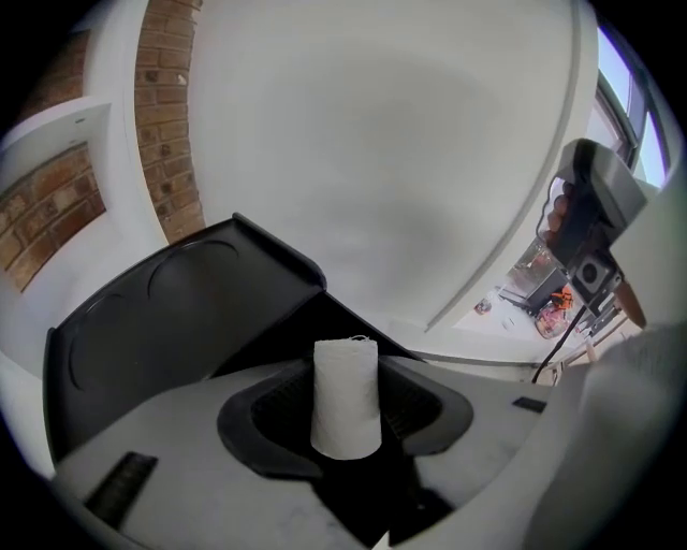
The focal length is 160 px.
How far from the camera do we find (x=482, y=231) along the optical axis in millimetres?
354

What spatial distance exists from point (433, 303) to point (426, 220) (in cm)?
32.4

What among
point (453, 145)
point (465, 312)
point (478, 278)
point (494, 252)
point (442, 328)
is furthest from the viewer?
point (442, 328)

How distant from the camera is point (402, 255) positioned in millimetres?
463

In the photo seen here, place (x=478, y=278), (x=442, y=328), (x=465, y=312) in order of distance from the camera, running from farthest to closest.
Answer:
(x=442, y=328) > (x=465, y=312) > (x=478, y=278)

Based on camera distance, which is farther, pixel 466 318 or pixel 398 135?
pixel 466 318

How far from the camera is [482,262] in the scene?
40.7cm

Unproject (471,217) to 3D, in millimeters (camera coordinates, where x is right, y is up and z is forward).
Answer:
(327, 147, 343)

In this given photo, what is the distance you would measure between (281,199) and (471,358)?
960mm

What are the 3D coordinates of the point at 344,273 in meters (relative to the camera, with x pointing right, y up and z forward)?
(-0.002, 0.004, 0.558)

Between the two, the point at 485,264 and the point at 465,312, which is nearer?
the point at 485,264

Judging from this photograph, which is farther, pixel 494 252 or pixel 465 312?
pixel 465 312

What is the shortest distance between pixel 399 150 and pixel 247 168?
41.6 centimetres

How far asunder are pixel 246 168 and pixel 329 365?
549 millimetres

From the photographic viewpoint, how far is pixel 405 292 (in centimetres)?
55.2

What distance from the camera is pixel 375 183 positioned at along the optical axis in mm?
355

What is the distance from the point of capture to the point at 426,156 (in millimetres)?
289

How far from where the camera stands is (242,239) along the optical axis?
145 millimetres

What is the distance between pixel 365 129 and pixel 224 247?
0.36 meters

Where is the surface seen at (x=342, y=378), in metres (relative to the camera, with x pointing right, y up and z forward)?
(-0.001, -0.056, 0.078)

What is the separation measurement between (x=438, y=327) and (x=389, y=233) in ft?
1.51

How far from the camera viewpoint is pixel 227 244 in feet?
0.46

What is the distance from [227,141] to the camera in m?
0.33
